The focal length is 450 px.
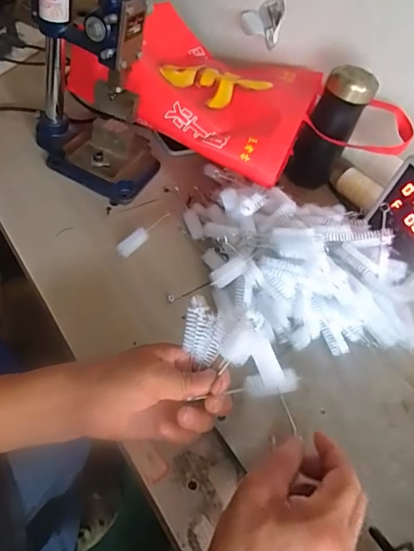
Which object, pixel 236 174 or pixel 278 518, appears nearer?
pixel 278 518

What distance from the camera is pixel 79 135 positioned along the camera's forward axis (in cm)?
67.3

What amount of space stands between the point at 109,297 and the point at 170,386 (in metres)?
0.169

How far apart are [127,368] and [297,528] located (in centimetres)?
17.2

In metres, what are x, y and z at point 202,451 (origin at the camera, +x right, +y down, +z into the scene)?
(-0.009, 0.160, 0.478)

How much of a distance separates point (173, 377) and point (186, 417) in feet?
0.109

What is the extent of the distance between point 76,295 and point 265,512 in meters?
0.307

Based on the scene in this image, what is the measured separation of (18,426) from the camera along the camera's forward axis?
0.415m

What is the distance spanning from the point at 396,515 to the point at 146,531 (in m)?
0.714

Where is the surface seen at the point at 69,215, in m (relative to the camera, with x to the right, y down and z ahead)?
(-0.196, -0.089, 0.608)

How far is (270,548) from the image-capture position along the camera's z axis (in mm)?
340

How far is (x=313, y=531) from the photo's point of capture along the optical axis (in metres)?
0.341

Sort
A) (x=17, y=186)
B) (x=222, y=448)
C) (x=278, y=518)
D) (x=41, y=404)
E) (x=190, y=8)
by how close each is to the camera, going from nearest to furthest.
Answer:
1. (x=278, y=518)
2. (x=41, y=404)
3. (x=222, y=448)
4. (x=17, y=186)
5. (x=190, y=8)

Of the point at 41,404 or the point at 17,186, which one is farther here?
the point at 17,186

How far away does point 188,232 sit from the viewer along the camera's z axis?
2.121 feet

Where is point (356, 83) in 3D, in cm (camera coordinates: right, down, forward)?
(21.6, -28.6, 63.6)

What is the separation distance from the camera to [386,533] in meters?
0.477

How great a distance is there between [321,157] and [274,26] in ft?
1.057

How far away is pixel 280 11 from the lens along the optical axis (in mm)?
842

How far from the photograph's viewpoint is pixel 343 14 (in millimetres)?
894

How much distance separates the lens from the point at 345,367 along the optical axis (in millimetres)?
569

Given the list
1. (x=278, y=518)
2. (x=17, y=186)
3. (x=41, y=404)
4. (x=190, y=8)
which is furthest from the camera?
(x=190, y=8)
